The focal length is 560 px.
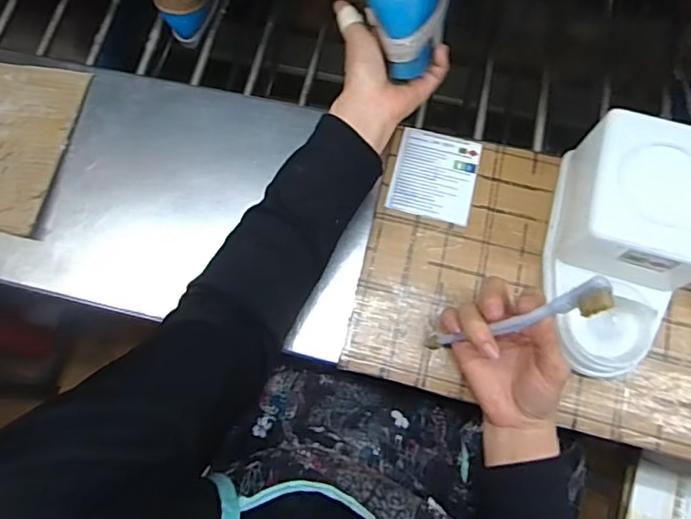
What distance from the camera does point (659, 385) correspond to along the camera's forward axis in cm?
47.5

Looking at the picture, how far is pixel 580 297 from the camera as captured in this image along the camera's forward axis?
0.360 metres

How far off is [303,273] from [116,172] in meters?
0.234

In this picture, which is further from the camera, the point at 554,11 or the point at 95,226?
the point at 554,11

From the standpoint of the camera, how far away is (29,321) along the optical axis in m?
1.151

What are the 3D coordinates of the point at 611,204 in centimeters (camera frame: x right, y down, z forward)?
(19.3, -4.1, 40.4)

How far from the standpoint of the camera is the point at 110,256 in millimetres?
528

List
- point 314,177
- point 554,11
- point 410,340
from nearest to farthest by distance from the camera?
point 314,177 → point 410,340 → point 554,11

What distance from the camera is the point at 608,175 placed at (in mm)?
409

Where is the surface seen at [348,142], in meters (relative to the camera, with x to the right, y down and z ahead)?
(0.002, -0.096, 0.445)

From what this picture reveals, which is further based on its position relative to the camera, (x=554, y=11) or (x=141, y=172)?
(x=554, y=11)

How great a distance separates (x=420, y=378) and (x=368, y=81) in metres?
0.254

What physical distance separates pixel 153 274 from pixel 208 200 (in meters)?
0.086

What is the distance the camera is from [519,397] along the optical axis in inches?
17.36

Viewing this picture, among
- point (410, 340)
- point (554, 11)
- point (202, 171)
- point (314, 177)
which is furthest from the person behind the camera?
point (554, 11)

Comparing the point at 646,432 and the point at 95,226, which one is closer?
the point at 646,432

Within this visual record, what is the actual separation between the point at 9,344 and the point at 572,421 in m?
1.075

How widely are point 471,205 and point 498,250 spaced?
1.87 inches

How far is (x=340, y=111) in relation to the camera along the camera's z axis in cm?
44.9

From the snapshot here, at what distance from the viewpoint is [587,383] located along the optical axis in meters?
0.481

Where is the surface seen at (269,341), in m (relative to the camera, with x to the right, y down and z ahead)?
(-0.060, 0.061, 0.444)

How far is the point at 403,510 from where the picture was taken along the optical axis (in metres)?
0.309

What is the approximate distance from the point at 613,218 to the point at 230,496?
313 mm
